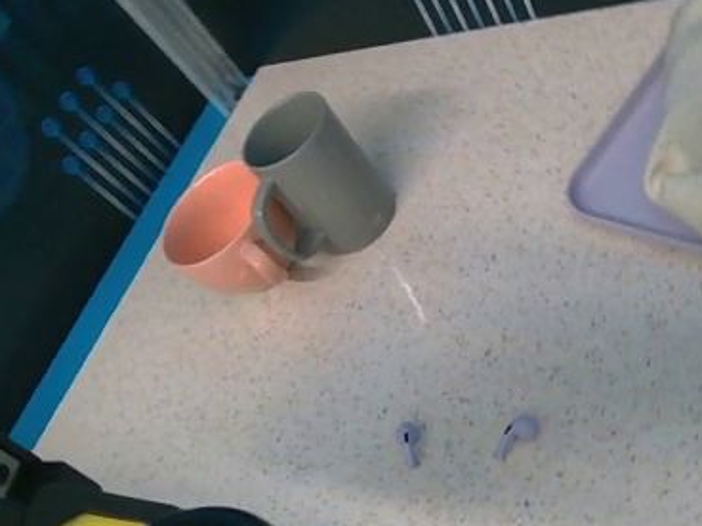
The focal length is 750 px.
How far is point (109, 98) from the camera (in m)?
0.844
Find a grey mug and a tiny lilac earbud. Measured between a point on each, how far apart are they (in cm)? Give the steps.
Grey mug: at (317, 172), depth ≈ 57.2 cm
Tiny lilac earbud: at (525, 429), depth ≈ 46.9 cm
Difference in the image plane ≈ 23.7 cm
Depth difference = 57.2 − 46.9 = 10.3 cm
Straight-line distance = √(difference in the image plane² + depth difference²) = √(23.7² + 10.3²) = 25.8 cm
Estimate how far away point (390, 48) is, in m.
0.786
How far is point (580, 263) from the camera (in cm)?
52.3
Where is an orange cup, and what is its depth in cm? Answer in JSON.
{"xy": [214, 220], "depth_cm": 69.0}
